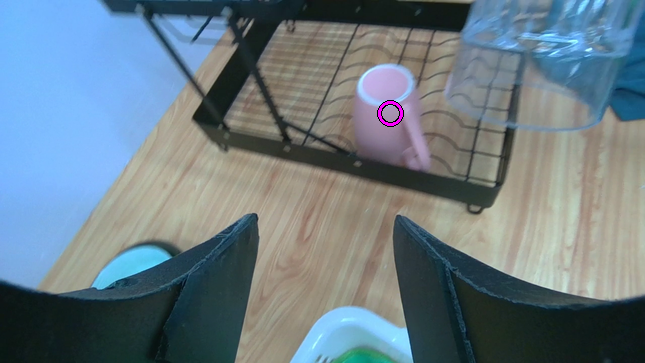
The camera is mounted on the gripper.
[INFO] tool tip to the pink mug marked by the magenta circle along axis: 18.7 centimeters
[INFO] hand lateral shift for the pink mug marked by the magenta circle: right: 6.3 centimeters
